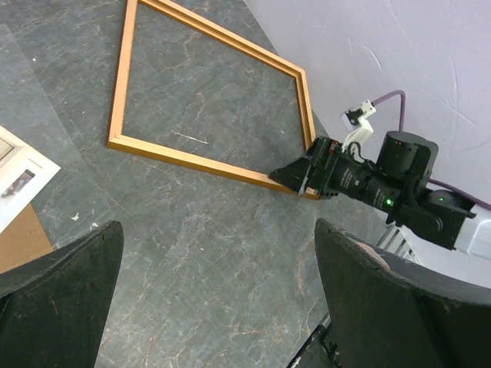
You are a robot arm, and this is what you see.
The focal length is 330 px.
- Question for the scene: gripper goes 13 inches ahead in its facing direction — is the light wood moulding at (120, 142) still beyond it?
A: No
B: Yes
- A
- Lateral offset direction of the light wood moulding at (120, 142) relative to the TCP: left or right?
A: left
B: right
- A
